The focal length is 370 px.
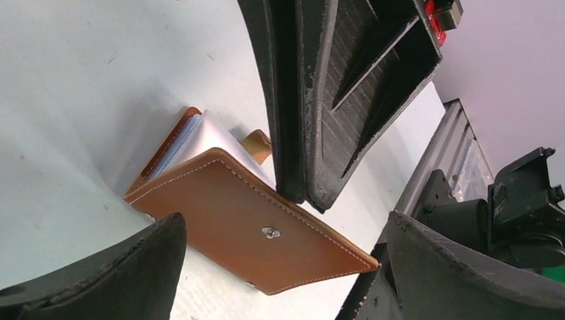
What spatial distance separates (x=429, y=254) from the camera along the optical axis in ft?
0.334

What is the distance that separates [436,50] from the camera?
0.145 metres

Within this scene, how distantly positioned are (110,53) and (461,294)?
0.203 metres

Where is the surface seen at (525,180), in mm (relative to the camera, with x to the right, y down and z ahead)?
(213, 18, 313)

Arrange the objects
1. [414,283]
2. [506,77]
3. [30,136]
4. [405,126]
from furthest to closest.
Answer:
[506,77], [405,126], [30,136], [414,283]

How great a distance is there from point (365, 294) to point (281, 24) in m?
0.242

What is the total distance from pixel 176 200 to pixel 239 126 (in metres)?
0.100

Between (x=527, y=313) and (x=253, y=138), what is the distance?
19.2cm

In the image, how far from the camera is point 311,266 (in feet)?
0.602

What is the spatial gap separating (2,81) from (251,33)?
0.114 m

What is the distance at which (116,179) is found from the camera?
0.187 metres

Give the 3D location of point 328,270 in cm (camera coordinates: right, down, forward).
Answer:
(2.3, 5.6, 18.2)

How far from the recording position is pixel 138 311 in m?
0.101

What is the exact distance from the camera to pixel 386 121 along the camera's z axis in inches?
5.67

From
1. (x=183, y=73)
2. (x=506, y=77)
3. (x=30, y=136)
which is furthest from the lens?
(x=506, y=77)

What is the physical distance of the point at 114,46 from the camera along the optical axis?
20.7cm

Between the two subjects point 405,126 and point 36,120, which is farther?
point 405,126

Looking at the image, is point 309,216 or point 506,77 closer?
point 309,216

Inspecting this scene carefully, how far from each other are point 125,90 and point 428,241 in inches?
6.86

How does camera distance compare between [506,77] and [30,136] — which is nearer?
[30,136]

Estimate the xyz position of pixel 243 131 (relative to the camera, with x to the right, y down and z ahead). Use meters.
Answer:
(-0.027, -0.019, 0.257)

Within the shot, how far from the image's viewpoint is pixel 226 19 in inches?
10.86

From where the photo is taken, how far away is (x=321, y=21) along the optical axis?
118 mm
